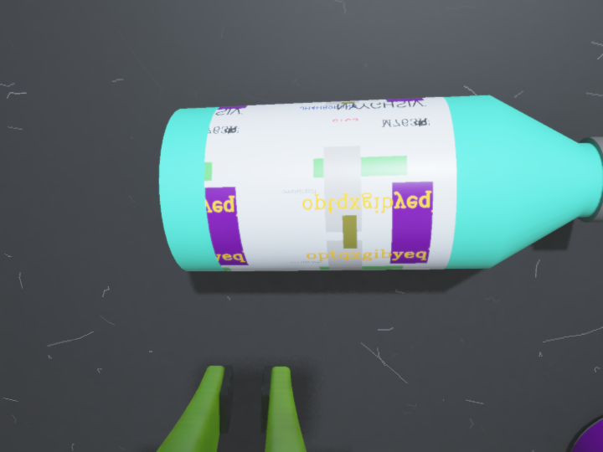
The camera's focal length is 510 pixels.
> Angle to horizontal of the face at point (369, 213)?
approximately 4°
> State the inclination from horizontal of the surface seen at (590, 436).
approximately 90°
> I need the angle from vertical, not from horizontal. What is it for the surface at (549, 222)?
approximately 51°
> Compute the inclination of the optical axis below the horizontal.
approximately 71°
